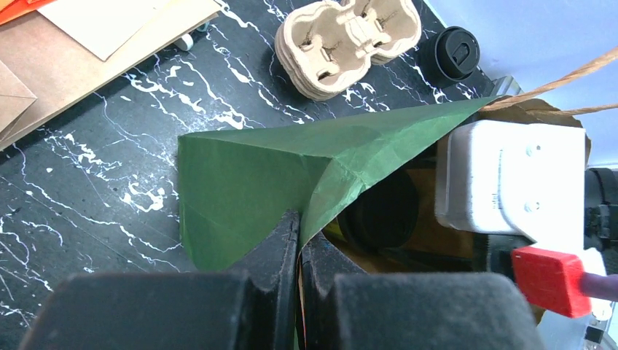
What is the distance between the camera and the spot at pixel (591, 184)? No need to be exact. 16 cm
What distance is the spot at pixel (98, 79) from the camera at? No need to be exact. 30 cm
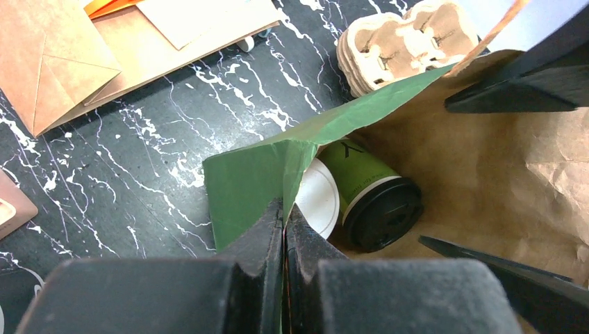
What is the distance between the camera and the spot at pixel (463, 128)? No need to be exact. 25 cm
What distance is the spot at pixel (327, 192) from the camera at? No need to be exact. 27 cm
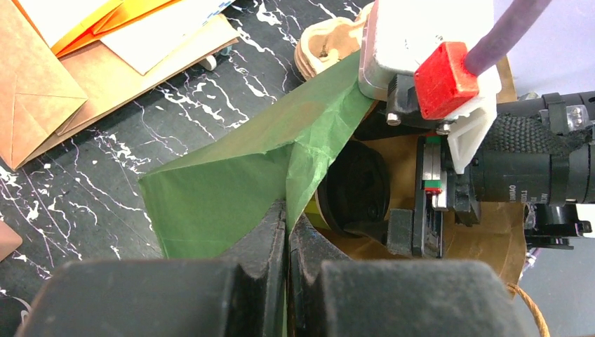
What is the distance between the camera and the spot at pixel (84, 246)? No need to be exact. 34 cm
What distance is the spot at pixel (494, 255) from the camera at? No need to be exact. 22 cm
